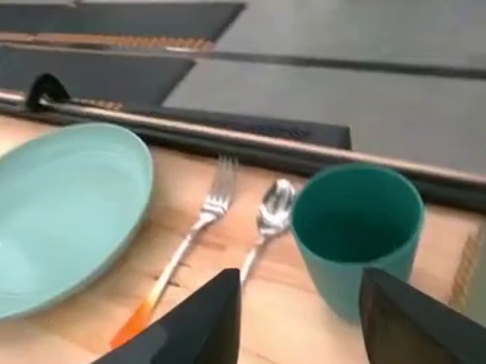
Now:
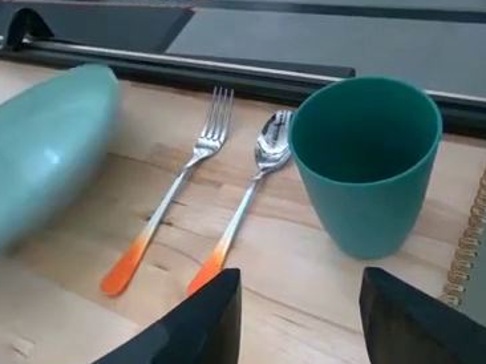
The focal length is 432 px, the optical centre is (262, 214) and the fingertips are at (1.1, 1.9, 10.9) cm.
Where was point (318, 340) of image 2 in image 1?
out of view
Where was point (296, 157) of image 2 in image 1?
[295, 234]
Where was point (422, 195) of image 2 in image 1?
[408, 271]
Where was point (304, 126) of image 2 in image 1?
[303, 209]
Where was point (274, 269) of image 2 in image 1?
[273, 330]
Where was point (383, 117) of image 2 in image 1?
[372, 201]
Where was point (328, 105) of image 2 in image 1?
[324, 191]
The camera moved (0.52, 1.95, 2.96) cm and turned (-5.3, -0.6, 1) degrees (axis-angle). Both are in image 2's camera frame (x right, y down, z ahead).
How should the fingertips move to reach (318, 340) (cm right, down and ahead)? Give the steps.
Same point in image 1: out of view, so can't triangulate
Depth by eye ≈ 27.1 cm
Right of the camera = (x - centre x) * depth / focal length = (318 - 262) * 27.1 / 432 = 3.5 cm
Down from the camera = (y - centre y) * depth / focal length = (340 - 214) * 27.1 / 432 = 7.9 cm
Offset = (right, down, depth) - fingertips = (3.5, 7.9, 27.1) - (1.1, 1.9, 10.9) = (2.4, 6.0, 16.2) cm
Would closing now pinch that exact spot? no
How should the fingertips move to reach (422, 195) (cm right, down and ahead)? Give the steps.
Same point in image 1: (408, 271)
Lens distortion: small
Without the rotation = (408, 271) rotated by (5.3, 0.6, -1) degrees = (413, 228)
Shift in y = 228 - 195 = 33 px
Pixels from centre = 228 - 214 = 14 px
Depth = (focal length * move down - pixels from centre * move ahead) / shift = (432 * 1.95 - 14 * 2.96) / 33 = (842.4 - 41.44) / 33 = 800.96 / 33 = 24.3 cm
Right of the camera = (x - centre x) * depth / focal length = (422 - 262) * 24.3 / 432 = 9.0 cm
Down from the camera = (y - centre y) * depth / focal length = (195 - 214) * 24.3 / 432 = -1.1 cm
Offset = (right, down, depth) - fingertips = (9.0, -1.1, 24.3) - (1.1, 1.9, 10.9) = (7.9, -3.0, 13.4) cm
Would closing now pinch that exact spot? no
